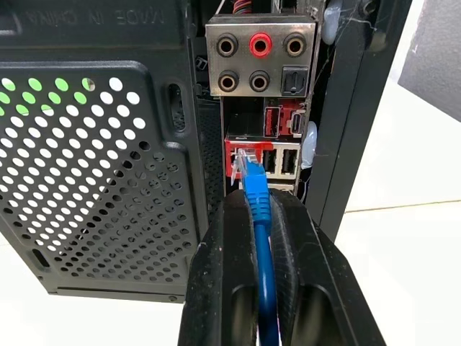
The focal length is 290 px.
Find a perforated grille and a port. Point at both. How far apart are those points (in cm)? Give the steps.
Perforated grille: pixel (95, 196), depth ≈ 14.4 cm
Port: pixel (293, 76), depth ≈ 10.6 cm
Offset across the image ≈ 10.3 cm
Depth offset = 14.4 − 10.6 = 3.8 cm
Straight-line distance = √(offset across the image² + depth offset²) = √(10.3² + 3.8²) = 11.0 cm
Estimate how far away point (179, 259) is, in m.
0.172
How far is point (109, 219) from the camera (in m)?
0.154
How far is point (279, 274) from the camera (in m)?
0.070
